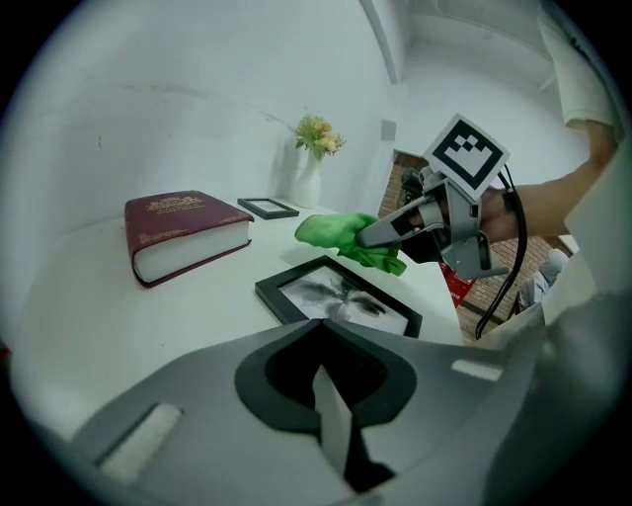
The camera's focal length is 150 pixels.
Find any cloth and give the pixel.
(342,236)
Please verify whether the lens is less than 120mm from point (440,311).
No
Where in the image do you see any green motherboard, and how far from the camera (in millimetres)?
No green motherboard in this image
